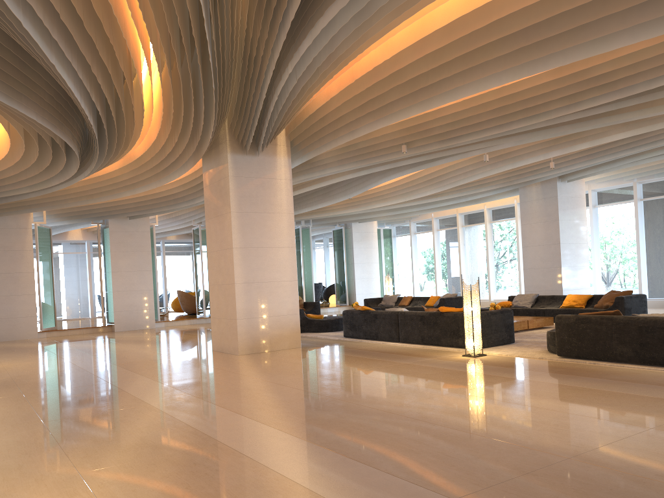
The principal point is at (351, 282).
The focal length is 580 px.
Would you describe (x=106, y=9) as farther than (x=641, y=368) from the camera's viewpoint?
No

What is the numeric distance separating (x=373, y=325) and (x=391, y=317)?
0.57 m

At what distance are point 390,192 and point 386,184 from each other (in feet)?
0.93

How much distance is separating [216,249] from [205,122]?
7.67ft

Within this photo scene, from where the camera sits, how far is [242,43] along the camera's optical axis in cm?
670

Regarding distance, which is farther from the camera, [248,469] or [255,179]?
[255,179]

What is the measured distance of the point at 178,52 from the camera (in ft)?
22.5

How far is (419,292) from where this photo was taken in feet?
78.5

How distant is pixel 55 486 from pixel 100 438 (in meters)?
1.17

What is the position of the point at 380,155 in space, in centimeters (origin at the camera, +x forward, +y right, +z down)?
(1126, 56, -249)

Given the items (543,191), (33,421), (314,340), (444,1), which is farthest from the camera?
(543,191)

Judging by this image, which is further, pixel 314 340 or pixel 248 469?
pixel 314 340

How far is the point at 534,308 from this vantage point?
13263 millimetres

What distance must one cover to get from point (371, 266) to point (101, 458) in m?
19.7

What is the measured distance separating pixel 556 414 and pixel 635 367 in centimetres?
250

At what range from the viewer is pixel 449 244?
73.5 ft

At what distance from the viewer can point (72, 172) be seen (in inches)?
433

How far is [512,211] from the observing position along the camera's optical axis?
64.9 ft

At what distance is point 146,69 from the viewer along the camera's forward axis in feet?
32.0

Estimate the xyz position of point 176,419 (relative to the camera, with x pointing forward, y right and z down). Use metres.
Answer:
(5.32, -1.63, 1.27)

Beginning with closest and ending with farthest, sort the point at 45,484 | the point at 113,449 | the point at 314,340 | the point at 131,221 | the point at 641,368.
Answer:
the point at 45,484, the point at 113,449, the point at 641,368, the point at 314,340, the point at 131,221

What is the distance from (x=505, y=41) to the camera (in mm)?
6509

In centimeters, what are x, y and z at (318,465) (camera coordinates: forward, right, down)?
(374, -22, 119)
